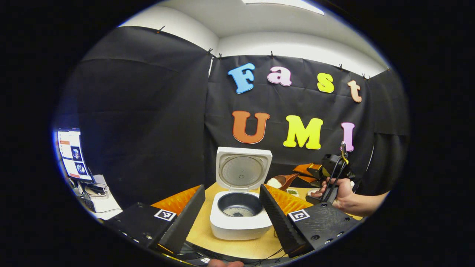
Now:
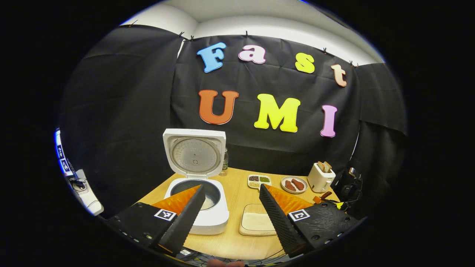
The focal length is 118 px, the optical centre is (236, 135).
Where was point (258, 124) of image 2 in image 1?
[287, 143]
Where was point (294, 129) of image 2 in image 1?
[318, 147]
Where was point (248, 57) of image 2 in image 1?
[276, 79]
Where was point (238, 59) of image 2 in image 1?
[267, 81]
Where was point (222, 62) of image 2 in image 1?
[253, 84]
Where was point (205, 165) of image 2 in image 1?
[249, 179]
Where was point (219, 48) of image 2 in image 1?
[249, 69]
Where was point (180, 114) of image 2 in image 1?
[213, 133]
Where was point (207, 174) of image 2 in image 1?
[249, 187]
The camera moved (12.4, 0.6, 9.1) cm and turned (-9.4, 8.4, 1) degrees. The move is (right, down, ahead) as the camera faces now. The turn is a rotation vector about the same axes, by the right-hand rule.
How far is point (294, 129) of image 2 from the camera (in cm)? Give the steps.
Same point in image 1: (318, 147)
Lens distortion: too large to triangulate
Depth ~ 89.1 cm
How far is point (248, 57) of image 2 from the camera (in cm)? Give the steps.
Same point in image 1: (276, 79)
Lens distortion: too large to triangulate
Depth ~ 82.3 cm
